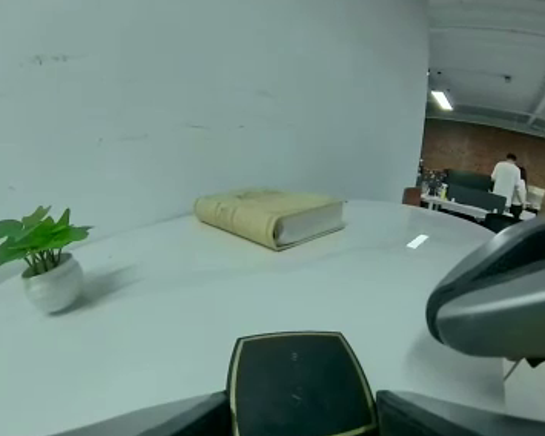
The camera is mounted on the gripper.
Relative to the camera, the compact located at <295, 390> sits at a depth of 9 cm.
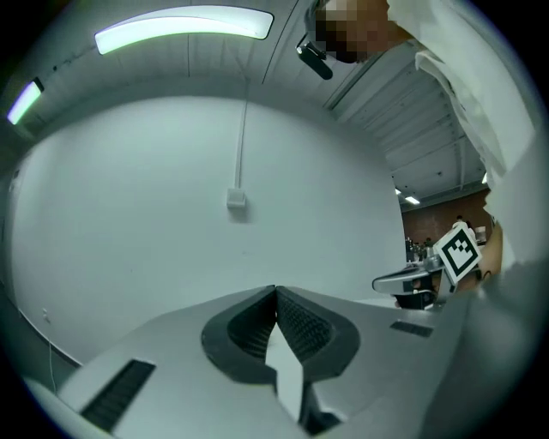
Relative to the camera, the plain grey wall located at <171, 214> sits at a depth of 54 cm.
